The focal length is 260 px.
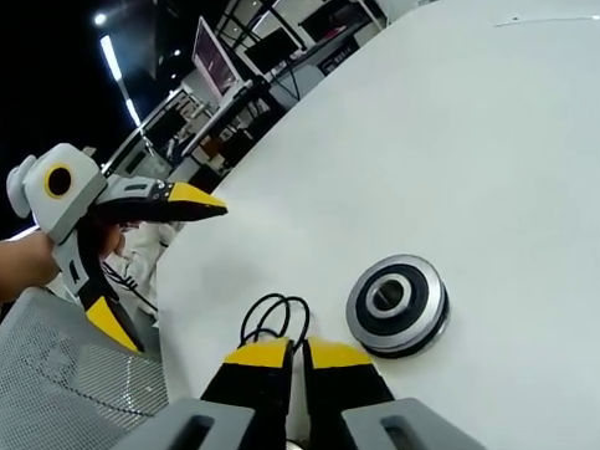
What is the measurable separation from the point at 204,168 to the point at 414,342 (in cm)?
376.5

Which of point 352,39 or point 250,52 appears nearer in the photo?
point 352,39

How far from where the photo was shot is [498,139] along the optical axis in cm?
12.2

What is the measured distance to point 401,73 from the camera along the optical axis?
0.964ft

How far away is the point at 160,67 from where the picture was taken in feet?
2.40

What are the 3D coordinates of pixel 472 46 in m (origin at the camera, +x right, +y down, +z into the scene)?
(0.217, -0.216, 0.215)

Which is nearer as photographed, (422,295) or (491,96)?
(422,295)

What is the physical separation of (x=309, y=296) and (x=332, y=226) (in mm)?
55

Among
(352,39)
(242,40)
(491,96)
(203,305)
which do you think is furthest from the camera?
(242,40)

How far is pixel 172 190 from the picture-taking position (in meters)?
0.19

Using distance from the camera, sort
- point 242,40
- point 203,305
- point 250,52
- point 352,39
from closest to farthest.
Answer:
point 203,305 < point 352,39 < point 250,52 < point 242,40

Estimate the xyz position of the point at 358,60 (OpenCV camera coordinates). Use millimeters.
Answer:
(139, -379, 512)

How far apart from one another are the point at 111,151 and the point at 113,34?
9.113ft

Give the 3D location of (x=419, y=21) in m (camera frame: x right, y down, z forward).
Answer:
(0.311, -0.511, 0.467)

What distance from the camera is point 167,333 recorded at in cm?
24.3

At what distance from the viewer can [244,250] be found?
25.0cm

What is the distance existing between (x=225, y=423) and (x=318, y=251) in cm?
13.5

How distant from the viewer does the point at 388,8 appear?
1.64 metres

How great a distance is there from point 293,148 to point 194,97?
179.72 inches

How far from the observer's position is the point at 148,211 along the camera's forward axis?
0.633 ft

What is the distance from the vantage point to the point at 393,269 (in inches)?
4.08

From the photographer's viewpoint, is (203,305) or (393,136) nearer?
(393,136)

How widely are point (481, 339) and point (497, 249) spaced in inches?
1.59
